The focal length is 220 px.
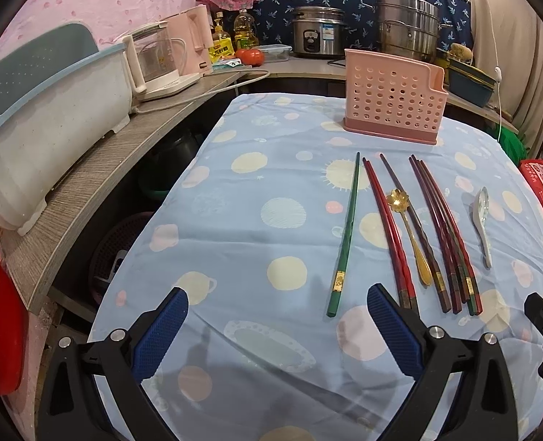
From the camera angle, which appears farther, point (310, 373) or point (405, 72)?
point (405, 72)

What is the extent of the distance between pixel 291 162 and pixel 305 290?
0.185 meters

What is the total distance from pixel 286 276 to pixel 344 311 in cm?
5.9

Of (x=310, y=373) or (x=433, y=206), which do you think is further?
(x=433, y=206)

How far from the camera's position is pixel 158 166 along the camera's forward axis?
1.808 ft

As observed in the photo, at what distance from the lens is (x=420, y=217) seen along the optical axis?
214mm

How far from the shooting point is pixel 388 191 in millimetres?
246

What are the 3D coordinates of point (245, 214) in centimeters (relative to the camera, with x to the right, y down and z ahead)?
(-2.8, -0.7, 24.4)

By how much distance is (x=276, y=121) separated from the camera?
0.397 metres

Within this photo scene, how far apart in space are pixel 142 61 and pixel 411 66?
23.70 inches

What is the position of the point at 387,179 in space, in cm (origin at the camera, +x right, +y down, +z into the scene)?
(15.2, -5.4, 26.0)

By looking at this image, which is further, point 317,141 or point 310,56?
point 310,56

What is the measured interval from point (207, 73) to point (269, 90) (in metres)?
0.228

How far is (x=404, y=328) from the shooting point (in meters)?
0.068

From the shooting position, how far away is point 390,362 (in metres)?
0.127

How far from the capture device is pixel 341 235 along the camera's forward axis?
0.697ft

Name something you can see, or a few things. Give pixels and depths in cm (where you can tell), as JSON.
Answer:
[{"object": "single green chopstick", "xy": [346, 237], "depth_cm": 20.9}, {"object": "dark brown chopstick", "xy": [413, 225], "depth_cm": 20.9}, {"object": "glass kettle", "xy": [155, 65]}]

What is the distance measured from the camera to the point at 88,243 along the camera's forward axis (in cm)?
45.8
